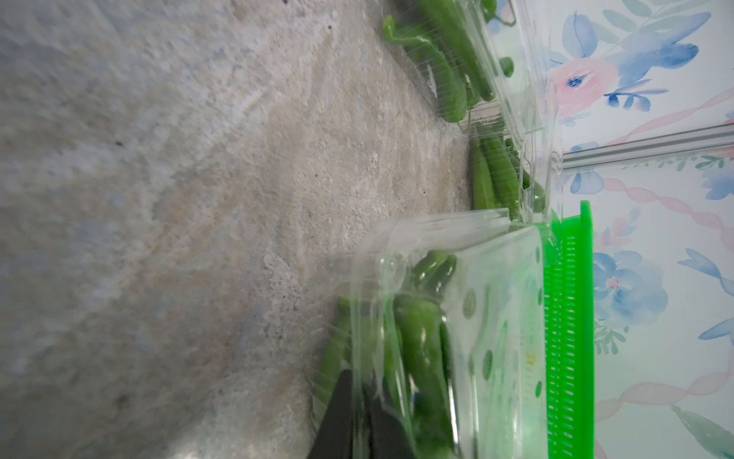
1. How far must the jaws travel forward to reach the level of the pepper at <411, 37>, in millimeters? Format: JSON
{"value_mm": 136}
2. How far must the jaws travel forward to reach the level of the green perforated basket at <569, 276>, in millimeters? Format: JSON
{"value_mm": 187}
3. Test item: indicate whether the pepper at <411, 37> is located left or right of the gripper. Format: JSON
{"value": "right"}
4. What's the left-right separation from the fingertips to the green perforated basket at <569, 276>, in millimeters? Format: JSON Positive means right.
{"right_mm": 247}
